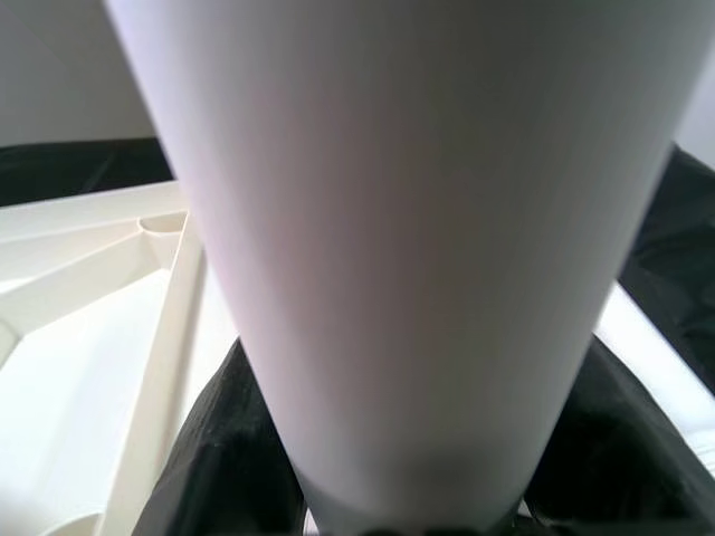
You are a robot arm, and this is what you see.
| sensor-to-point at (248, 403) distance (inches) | 2.4 |
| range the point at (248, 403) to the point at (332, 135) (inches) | 1.6 |
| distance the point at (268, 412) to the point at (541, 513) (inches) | 1.6 |
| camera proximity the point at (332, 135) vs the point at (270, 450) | point at (332, 135) |
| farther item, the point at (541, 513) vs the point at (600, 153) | point at (541, 513) |
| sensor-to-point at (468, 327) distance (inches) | 1.9 |
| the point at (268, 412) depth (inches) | 2.4 |
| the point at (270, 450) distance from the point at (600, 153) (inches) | 2.1 |
